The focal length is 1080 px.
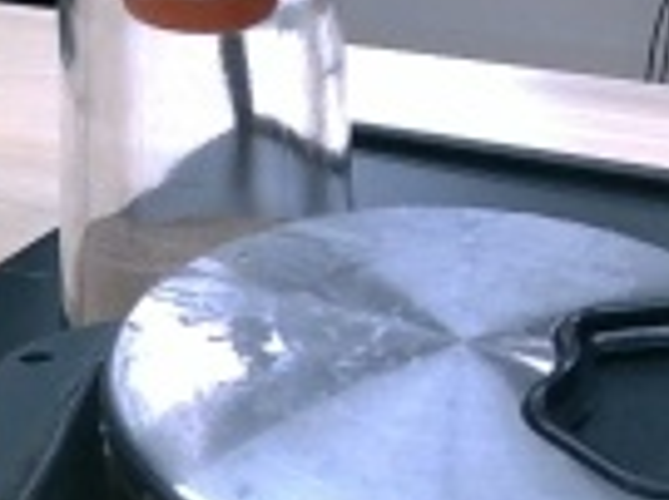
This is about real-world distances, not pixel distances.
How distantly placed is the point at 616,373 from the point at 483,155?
0.322 m

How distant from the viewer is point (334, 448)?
2.97 inches

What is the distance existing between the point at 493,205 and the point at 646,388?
11.68 inches

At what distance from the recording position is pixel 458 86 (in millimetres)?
517

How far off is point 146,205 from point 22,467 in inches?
5.42

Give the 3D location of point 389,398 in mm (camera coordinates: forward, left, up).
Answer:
(81, -4, -11)

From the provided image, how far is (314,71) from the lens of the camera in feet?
0.675

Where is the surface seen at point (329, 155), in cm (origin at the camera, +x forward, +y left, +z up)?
(21.8, 0.1, 1.8)

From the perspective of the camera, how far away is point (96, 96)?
0.664 feet

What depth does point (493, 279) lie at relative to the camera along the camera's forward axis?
98mm

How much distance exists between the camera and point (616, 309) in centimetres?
9.1

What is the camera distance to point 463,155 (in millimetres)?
407

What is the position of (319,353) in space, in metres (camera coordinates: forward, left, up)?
(0.087, 0.001, -0.008)

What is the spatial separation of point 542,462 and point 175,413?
0.027 metres

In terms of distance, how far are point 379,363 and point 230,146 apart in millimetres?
122

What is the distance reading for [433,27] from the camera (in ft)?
5.393

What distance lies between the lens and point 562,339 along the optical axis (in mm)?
87
